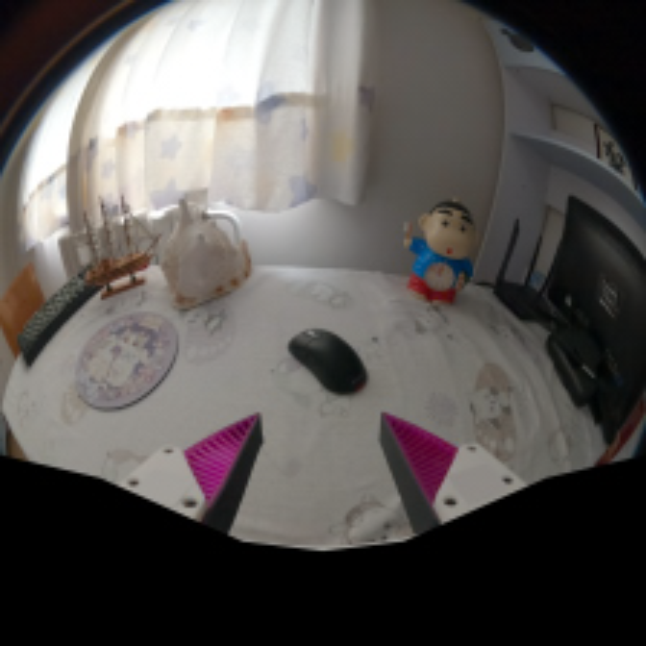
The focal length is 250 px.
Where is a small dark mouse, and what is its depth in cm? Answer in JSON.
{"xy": [327, 356], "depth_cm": 33.6}
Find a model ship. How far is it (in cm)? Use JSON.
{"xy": [116, 266], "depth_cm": 40.6}
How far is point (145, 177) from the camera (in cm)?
50.8
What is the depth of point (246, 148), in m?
0.52
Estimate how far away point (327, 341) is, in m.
0.35
